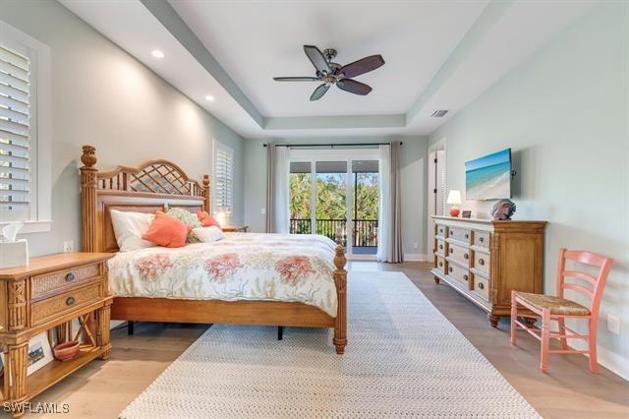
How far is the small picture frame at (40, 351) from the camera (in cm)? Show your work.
Endpoints: (45, 331), (28, 375)
True span ≈ 32.6 cm
Apparent span = √((45 - 28)² + (375 - 331)²) = 47 px
Focal length ≈ 290 px
Distance from the camera = focal length × true span / apparent span = 290 × 32.6 / 47 = 201.1 cm
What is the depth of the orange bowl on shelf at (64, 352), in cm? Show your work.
Endpoints: (52, 353), (80, 346)
True span ≈ 20.6 cm
Apparent span = √((80 - 52)² + (353 - 346)²) = 29 px
Distance from the camera = focal length × true span / apparent span = 290 × 20.6 / 29 = 206.0 cm
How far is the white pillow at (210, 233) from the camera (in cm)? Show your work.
Endpoints: (193, 235), (223, 233)
True span ≈ 36.4 cm
Apparent span = √((223 - 193)² + (235 - 233)²) = 30 px
Distance from the camera = focal length × true span / apparent span = 290 × 36.4 / 30 = 351.9 cm
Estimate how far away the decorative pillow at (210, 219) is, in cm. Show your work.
Endpoints: (196, 213), (220, 228)
True span ≈ 38.4 cm
Apparent span = √((220 - 196)² + (228 - 213)²) = 28 px
Distance from the camera = focal length × true span / apparent span = 290 × 38.4 / 28 = 397.7 cm
